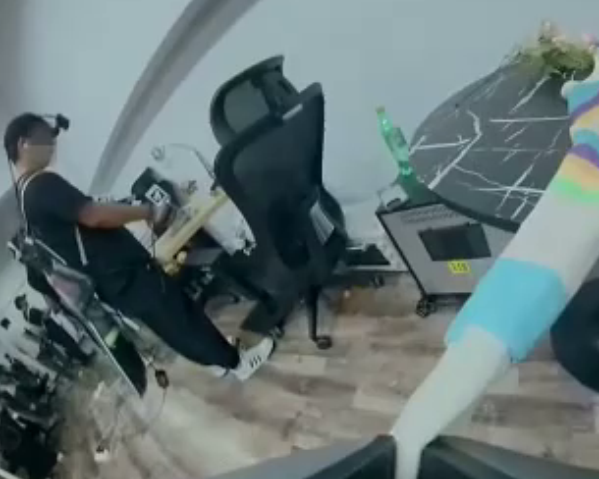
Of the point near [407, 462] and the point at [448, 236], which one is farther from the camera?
the point at [448, 236]
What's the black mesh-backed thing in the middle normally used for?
sitting at a desk
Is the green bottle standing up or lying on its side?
standing up
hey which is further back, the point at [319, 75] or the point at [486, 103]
the point at [319, 75]
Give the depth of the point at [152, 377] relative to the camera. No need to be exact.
94 in
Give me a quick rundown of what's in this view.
It's a tilted view of a room with a wood-look floor and pale walls, with a person in dark clothes and head-mounted gear seated on the left. Black mesh office chairs are in the middle, and a dark round tabletop with white veining is on the right, near a green bottle and a wheeled cabinet. A pale arm-like shape with blue and multicoloured bands crosses the right side.
